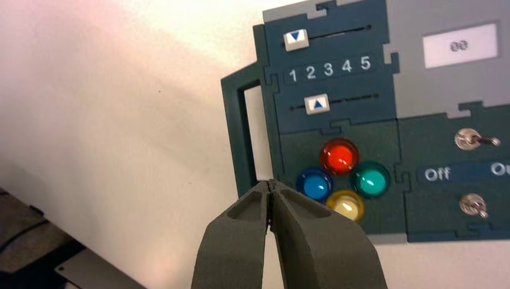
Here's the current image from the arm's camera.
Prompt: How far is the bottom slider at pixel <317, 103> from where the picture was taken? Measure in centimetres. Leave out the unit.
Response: 20.8

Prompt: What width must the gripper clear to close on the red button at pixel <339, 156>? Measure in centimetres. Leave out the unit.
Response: 3.2

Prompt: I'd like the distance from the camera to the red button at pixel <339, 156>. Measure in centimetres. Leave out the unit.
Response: 21.5

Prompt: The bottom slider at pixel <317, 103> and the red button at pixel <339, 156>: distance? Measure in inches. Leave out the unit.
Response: 1.9

